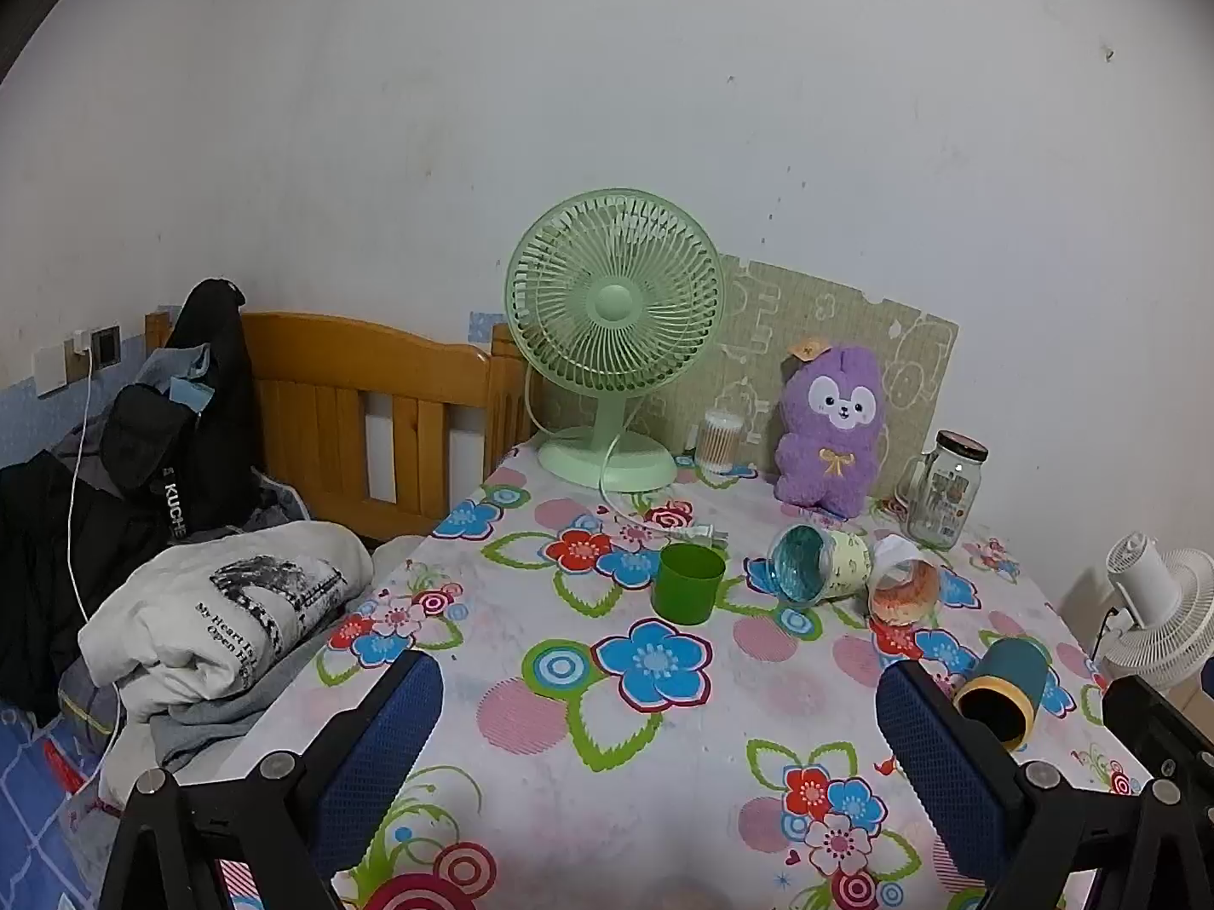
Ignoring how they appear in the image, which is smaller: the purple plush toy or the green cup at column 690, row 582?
The green cup.
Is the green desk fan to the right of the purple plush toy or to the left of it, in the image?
Left.
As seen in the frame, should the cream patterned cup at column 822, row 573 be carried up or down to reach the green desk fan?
Up.
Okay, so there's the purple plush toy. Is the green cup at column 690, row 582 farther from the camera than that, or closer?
Closer.
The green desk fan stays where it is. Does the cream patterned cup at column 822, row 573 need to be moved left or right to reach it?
Left.
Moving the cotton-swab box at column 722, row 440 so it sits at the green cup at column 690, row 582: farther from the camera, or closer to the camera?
Closer.
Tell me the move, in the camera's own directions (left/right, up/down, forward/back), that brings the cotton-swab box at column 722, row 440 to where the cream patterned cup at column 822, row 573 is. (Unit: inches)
Right by 2.2 inches, down by 5.7 inches, back by 10.1 inches.
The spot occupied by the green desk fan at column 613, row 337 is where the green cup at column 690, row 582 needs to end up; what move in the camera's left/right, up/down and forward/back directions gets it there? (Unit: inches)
Left by 2.6 inches, up by 8.6 inches, forward by 4.0 inches.
